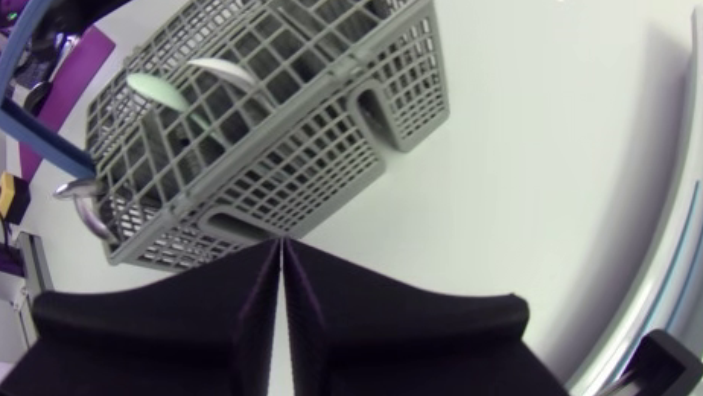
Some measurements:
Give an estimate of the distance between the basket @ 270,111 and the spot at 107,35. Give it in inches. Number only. 24.5
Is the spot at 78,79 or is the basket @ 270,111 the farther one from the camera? spot at 78,79
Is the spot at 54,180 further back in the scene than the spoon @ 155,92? Yes.
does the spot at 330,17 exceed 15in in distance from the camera No.
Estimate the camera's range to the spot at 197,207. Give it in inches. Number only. 6.1
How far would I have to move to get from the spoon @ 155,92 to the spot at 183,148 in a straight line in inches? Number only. 1.3
